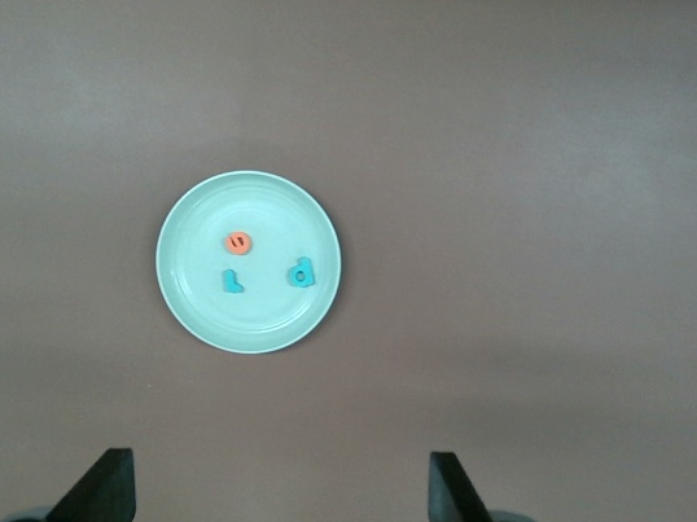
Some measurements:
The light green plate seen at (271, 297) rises 21 mm from the table.
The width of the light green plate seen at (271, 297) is 198 mm.
